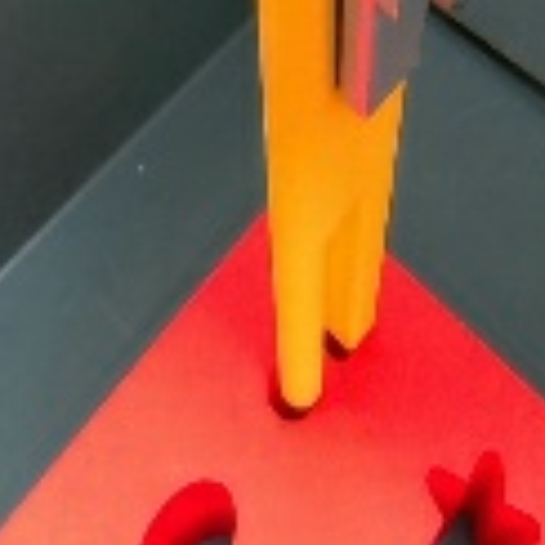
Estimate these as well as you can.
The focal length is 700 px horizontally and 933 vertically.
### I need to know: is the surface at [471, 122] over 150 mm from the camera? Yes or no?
Yes.

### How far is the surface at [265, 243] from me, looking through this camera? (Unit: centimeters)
27.1 cm from the camera.

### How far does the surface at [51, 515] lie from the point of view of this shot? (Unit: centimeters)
Approximately 23.4 cm.

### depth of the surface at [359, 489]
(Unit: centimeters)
The camera is 23.2 cm from the surface at [359, 489].

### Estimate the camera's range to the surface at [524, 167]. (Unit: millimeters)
338 mm.

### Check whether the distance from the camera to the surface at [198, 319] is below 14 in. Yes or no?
Yes.

